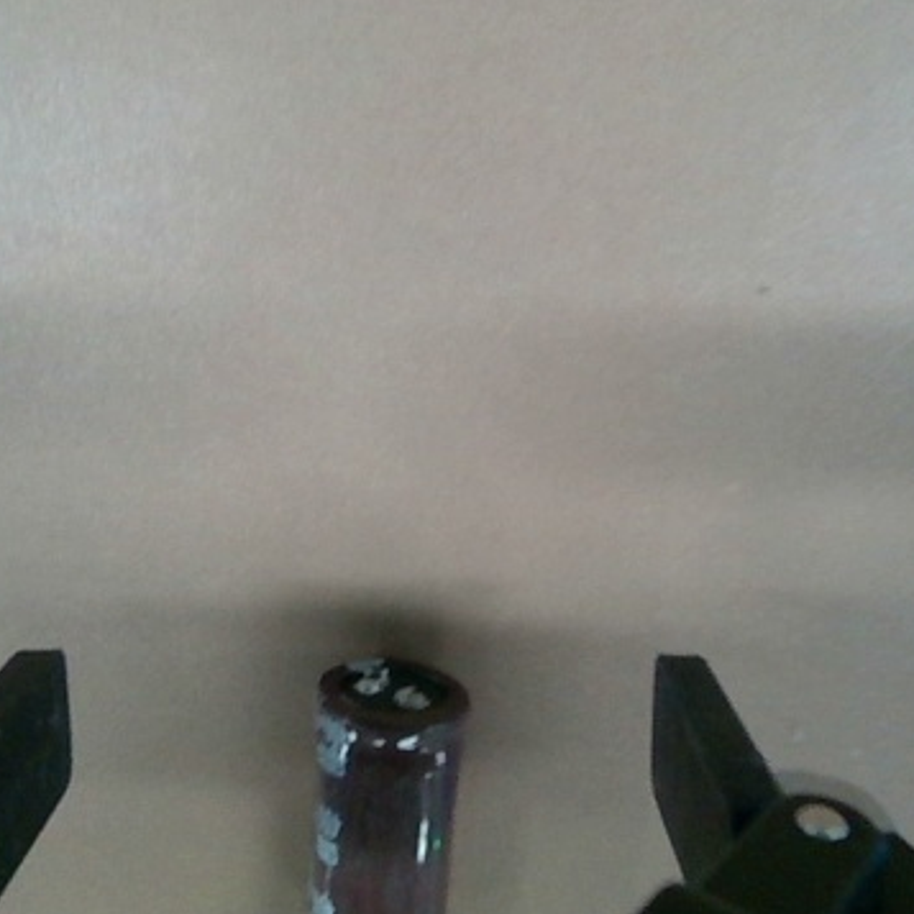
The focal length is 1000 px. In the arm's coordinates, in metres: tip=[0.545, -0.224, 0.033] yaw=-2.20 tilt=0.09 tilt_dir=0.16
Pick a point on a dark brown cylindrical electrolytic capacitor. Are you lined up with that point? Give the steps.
Dark brown cylindrical electrolytic capacitor: pixel (390, 713)
Spot straight below the gripper: (385, 630)
Error right in the image ≈ 0.003 m
Error up in the image ≈ -0.007 m
Image right, in the arm's axes = (cos(yaw), sin(yaw)) = (cos(-2.20), sin(-2.20)) = (-0.589, -0.808)
Image up, in the arm's axes = (-sin(yaw), cos(yaw)) = (0.808, -0.589)
Move = error right * image right + error up * image up = 0.003 * (-0.589, -0.808) + (-0.007) * (0.808, -0.589) = (-0.007, 0.002) m
Goal = tip + move = (0.545, -0.224) + (-0.007, 0.002) = (0.538, -0.222) m
Distance to move = sqrt((-0.007)^2 + 0.002^2) = 0.007 m
Lined up (within 0.02 m)? 0.007 < 0.02, so yes
